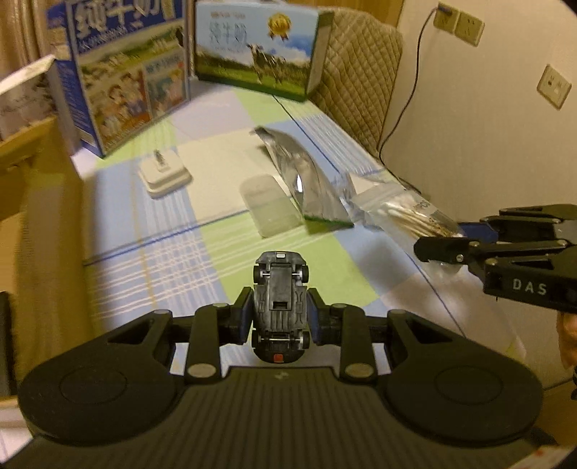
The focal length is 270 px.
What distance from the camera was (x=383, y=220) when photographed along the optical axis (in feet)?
0.610

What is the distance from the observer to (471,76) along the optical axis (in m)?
0.544

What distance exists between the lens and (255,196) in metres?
0.351

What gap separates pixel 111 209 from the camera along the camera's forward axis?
316mm

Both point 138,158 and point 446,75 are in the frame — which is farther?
point 446,75

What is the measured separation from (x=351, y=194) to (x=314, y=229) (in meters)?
0.063

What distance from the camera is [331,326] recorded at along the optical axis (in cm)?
9.8

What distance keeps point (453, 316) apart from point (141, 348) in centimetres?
33.4

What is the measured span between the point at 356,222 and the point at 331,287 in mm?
104

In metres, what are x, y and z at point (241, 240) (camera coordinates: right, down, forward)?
(-0.047, 0.014, 0.313)

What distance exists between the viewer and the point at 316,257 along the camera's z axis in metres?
0.310

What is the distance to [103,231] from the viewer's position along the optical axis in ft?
0.968

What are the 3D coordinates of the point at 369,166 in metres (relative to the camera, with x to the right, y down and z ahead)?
(0.147, -0.104, 0.424)

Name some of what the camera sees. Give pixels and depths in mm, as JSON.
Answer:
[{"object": "silver foil pouch", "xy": [307, 180], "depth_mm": 311}, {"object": "white charger", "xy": [163, 172], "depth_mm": 328}, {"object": "small dark grey toy car", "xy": [280, 302], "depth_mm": 141}, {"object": "checked worktop", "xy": [173, 245], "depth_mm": 298}]

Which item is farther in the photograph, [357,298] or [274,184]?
[274,184]

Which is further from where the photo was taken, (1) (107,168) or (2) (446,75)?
(2) (446,75)

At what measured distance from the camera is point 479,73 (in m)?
0.517

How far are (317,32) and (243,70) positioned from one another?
7.32 inches
